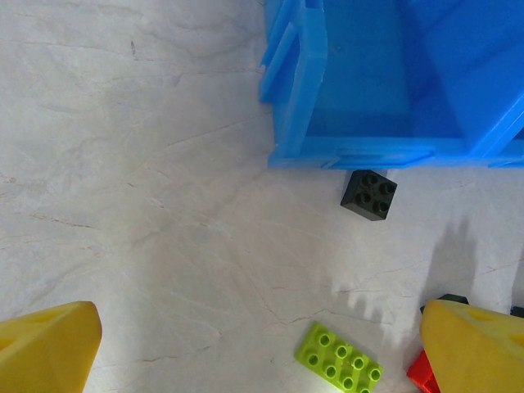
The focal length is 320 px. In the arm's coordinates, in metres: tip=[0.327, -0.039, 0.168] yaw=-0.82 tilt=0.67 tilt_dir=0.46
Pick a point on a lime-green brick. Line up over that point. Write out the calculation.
Lime-green brick: pixel (339, 360)
Going straight down, the gripper lands at: (214, 282)
Error right in the picture ~ 0.092 m
Error up in the picture ~ -0.058 m
Picture right, in the arm's axes = (cos(yaw), sin(yaw)) = (cos(-0.82), sin(-0.82)) = (0.682, -0.731)
Picture up, in the arm's axes = (-sin(yaw), cos(yaw)) = (0.731, 0.682)
Move = error right * picture right + error up * picture up = 0.092 * (0.682, -0.731) + (-0.058) * (0.731, 0.682) = (0.020, -0.107) m
Target = tip + move = (0.327, -0.039) + (0.020, -0.107) = (0.347, -0.146) m
Distance to move = sqrt(0.020**2 + (-0.107)**2) = 0.109 m
Lined up before the move (within 0.02 m)? 0.109 >= 0.02, so no
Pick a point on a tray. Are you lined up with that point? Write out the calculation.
Tray: pixel (303, 90)
Going straight down, the gripper lands at: (214, 282)
Error right in the picture ~ 0.035 m
Error up in the picture ~ 0.102 m
Picture right, in the arm's axes = (cos(yaw), sin(yaw)) = (cos(-0.82), sin(-0.82)) = (0.682, -0.731)
Picture up, in the arm's axes = (-sin(yaw), cos(yaw)) = (0.731, 0.682)
Move = error right * picture right + error up * picture up = 0.035 * (0.682, -0.731) + 0.102 * (0.731, 0.682) = (0.098, 0.044) m
Target = tip + move = (0.327, -0.039) + (0.098, 0.044) = (0.425, 0.005) m
Distance to move = sqrt(0.098**2 + 0.044**2) = 0.107 m
Lined up (within 0.02 m)? 0.107 >= 0.02, so no
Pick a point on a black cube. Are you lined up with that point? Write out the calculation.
Black cube: pixel (369, 194)
Going straight down, the gripper lands at: (214, 282)
Error right in the picture ~ 0.115 m
Error up in the picture ~ 0.065 m
Picture right, in the arm's axes = (cos(yaw), sin(yaw)) = (cos(-0.82), sin(-0.82)) = (0.682, -0.731)
Picture up, in the arm's axes = (-sin(yaw), cos(yaw)) = (0.731, 0.682)
Move = error right * picture right + error up * picture up = 0.115 * (0.682, -0.731) + 0.065 * (0.731, 0.682) = (0.126, -0.040) m
Target = tip + move = (0.327, -0.039) + (0.126, -0.040) = (0.453, -0.079) m
Distance to move = sqrt(0.126**2 + (-0.040)**2) = 0.132 m
Lined up (within 0.02 m)? 0.132 >= 0.02, so no
